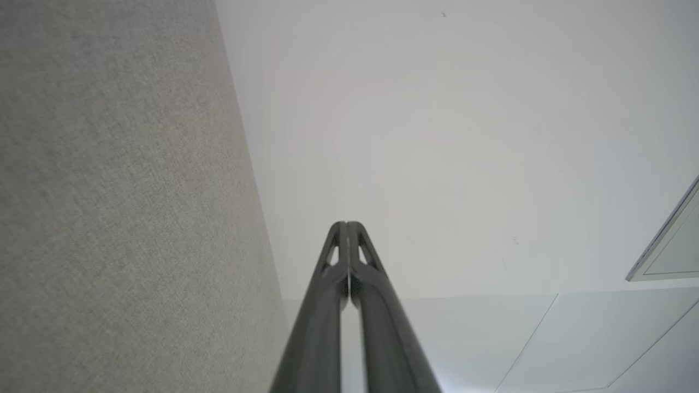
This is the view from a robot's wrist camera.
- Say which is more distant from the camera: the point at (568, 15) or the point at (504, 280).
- The more distant is the point at (504, 280).
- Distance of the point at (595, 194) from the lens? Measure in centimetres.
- 60.4 cm, roughly.
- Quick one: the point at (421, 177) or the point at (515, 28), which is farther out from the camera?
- The point at (421, 177) is more distant.
